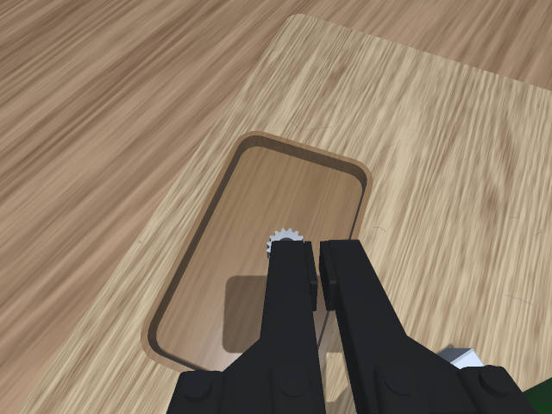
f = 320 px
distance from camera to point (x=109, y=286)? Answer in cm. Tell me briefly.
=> Seen from the camera, point (x=109, y=286) lies at a depth of 22.9 centimetres.
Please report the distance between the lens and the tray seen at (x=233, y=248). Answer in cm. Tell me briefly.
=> The tray seen at (x=233, y=248) appears at a camera distance of 23.6 centimetres.
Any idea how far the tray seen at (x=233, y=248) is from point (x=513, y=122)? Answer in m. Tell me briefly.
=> From the tray seen at (x=233, y=248) to point (x=513, y=122) it is 0.268 metres.
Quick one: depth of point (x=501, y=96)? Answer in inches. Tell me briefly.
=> Point (x=501, y=96) sits 11.6 inches from the camera.
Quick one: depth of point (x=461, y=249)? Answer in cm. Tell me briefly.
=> Looking through the camera, point (x=461, y=249) is about 23.7 centimetres away.
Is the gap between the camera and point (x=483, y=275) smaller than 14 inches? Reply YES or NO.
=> YES
